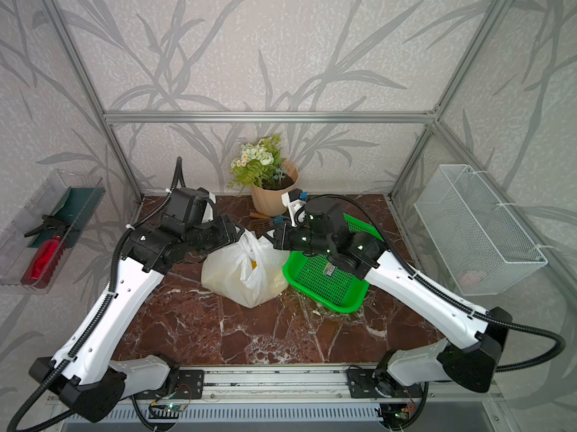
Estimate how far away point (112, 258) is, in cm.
42.6
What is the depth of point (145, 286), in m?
0.43
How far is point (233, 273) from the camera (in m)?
0.79
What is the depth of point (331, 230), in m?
0.51
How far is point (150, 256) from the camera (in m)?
0.43
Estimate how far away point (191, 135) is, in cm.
103.7
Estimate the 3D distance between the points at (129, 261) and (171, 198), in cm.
12.8
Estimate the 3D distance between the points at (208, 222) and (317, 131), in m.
0.66
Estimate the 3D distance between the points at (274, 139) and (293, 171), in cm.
17.8
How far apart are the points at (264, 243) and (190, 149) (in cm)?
60.4
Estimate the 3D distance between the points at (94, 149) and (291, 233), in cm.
78.1
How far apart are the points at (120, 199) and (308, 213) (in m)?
0.90
